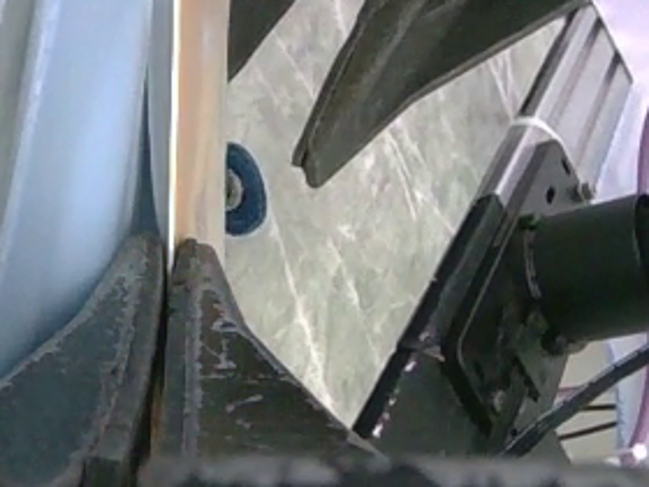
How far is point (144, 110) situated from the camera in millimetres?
129

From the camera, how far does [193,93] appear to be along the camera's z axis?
0.139 metres

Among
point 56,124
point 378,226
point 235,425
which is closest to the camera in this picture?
point 235,425

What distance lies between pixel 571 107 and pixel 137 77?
53.8cm

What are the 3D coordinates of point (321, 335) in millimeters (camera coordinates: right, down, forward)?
(-2, 32, 367)

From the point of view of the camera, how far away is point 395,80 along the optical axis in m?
0.193

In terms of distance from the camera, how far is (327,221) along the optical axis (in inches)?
15.25

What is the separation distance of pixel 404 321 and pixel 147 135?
0.958 ft

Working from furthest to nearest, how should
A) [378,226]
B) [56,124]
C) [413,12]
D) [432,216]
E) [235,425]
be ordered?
[432,216] → [378,226] → [413,12] → [56,124] → [235,425]

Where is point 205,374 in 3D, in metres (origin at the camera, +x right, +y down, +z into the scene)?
(-0.011, 0.012, 0.093)

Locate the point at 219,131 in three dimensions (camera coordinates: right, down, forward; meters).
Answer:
(-0.016, -0.017, 0.151)

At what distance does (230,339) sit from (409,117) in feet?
1.207

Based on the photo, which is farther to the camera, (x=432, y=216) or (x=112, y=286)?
(x=432, y=216)

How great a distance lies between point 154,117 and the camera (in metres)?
0.132

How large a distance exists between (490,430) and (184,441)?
0.372m

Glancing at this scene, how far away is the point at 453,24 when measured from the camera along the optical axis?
206 millimetres

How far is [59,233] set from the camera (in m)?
0.113

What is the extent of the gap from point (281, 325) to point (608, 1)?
471 mm

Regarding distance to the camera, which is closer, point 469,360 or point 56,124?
point 56,124

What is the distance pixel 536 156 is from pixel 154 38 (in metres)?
0.448

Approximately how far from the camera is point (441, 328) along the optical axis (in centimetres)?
43.5

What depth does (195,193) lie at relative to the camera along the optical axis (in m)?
0.144
